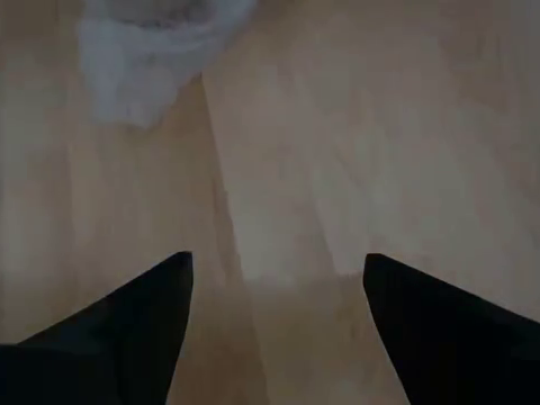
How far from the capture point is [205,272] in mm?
179

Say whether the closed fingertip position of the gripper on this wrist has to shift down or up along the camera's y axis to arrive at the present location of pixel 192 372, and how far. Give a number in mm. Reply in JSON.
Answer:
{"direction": "down", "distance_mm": 59}

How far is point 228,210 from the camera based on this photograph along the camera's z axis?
0.188m

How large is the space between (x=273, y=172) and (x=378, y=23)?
0.353ft

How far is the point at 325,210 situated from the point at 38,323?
0.158 meters

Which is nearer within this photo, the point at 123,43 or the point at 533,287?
the point at 533,287

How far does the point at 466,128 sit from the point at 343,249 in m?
0.088

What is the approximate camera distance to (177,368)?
0.547 feet

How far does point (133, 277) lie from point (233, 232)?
56 mm

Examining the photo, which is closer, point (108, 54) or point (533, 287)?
point (533, 287)

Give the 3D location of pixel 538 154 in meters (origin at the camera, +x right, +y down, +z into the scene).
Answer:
(0.128, -0.023, 0.183)

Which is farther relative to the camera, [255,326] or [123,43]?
[123,43]

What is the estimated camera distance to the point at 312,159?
0.192m

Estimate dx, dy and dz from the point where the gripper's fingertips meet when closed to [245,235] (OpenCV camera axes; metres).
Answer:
(-0.015, -0.003, 0.073)

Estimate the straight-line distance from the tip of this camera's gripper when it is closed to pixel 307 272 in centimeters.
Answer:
6.9

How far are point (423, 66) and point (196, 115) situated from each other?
12.7cm

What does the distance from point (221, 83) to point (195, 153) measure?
0.149ft

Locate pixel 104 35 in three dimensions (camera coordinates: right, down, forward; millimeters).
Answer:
(-108, -109, 230)

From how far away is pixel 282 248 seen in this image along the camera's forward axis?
18.0 centimetres

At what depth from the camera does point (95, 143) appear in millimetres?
207

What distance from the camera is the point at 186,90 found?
8.34 inches

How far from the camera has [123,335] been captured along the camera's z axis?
0.195ft

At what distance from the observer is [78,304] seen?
7.08 inches

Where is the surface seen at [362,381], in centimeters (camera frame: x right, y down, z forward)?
(4.0, 7.8, 16.0)

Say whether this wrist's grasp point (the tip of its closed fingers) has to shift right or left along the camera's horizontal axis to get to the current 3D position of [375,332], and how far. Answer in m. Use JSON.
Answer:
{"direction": "right", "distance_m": 0.045}
